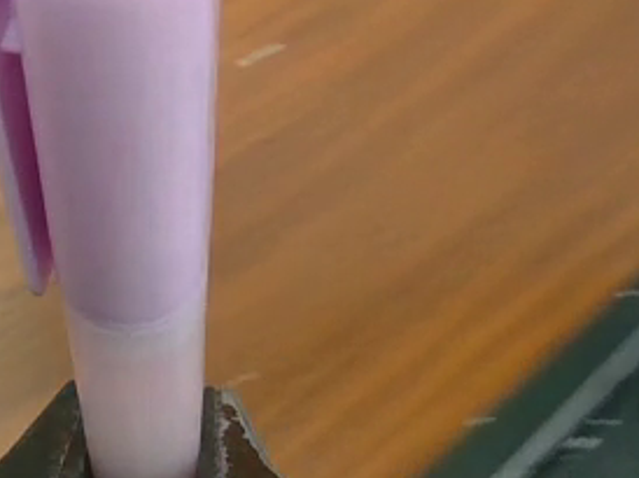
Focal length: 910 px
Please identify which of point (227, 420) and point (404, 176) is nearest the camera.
Point (227, 420)

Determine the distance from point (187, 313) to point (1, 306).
Approximately 7.5in

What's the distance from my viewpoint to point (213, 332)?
Approximately 11.6in

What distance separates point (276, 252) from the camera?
Approximately 12.3in

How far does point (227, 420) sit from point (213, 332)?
Approximately 6.8in

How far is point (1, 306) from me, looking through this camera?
Approximately 10.0in

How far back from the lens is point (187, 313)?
Approximately 3.2in

